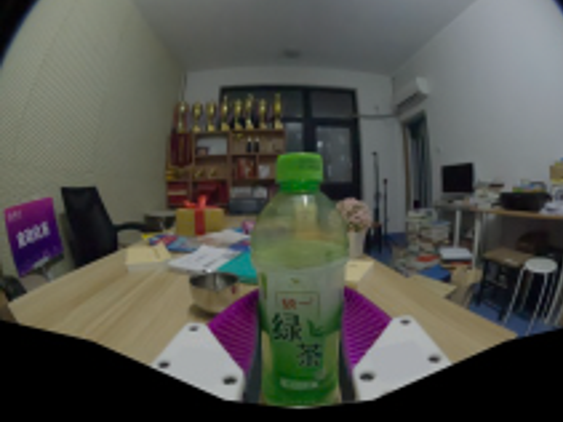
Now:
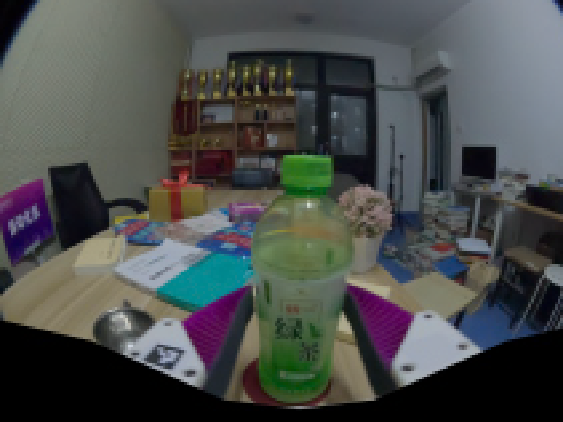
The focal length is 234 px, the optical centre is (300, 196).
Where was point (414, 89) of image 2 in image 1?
[395, 116]
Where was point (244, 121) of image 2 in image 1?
[236, 153]
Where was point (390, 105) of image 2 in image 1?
[373, 133]
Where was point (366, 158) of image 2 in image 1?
[352, 185]
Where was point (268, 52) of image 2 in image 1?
[257, 86]
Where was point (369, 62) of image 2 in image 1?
[352, 93]
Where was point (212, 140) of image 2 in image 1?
[206, 171]
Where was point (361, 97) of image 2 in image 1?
[345, 127]
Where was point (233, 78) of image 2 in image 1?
[225, 112]
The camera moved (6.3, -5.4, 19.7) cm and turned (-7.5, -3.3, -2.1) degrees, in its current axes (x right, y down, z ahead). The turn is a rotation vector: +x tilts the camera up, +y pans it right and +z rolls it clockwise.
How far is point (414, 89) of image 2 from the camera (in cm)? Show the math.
Match in image 1: (395, 116)
Lens distortion: too large to triangulate
Depth ≈ 335.6 cm
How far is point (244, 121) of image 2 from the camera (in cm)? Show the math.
Match in image 1: (236, 153)
Lens distortion: small
With the camera's turn undone = (236, 153) rotated by (7.5, 3.3, 2.1) degrees = (251, 119)
Shift in x = 251 - 244 = 7 px, too small to triangulate
Depth ≈ 299.9 cm
